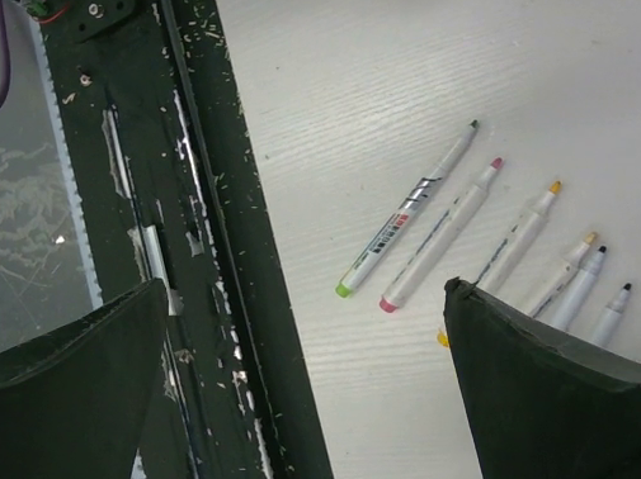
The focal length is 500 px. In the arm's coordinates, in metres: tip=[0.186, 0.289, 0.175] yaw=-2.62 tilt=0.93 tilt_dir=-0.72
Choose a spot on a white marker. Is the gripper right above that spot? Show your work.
White marker: pixel (467, 204)
Spot straight below the gripper: (411, 252)
Offset right in the image ~ 0.033 m
Offset up in the image ~ 0.029 m
Image right, in the arm's axes = (cos(yaw), sin(yaw)) = (cos(-2.62), sin(-2.62)) = (-0.867, -0.498)
Image up, in the arm's axes = (-sin(yaw), cos(yaw)) = (0.498, -0.867)
Move = offset right * image right + offset up * image up = 0.033 * (-0.867, -0.498) + 0.029 * (0.498, -0.867) = (-0.014, -0.042) m
New position = tip + move = (0.186, 0.289) + (-0.014, -0.042) = (0.172, 0.247) m
Length of the move = sqrt((-0.014)**2 + (-0.042)**2) = 0.044 m
Lined up (within 0.02 m)? 0.044 >= 0.02, so no
